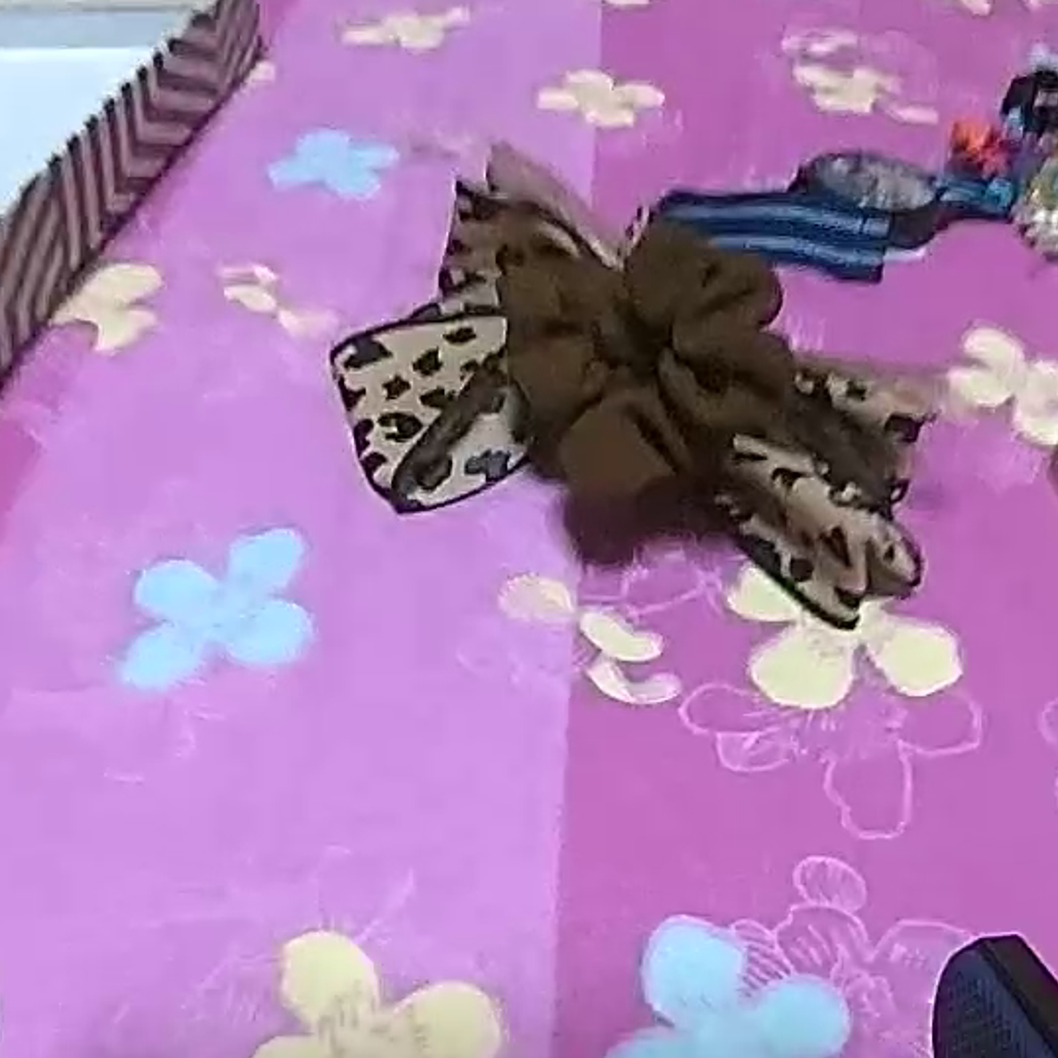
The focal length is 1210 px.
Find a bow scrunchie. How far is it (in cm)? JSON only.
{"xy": [634, 368], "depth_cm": 21.8}
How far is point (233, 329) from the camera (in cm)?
27.9
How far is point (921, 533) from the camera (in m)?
0.240
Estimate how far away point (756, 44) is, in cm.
40.0
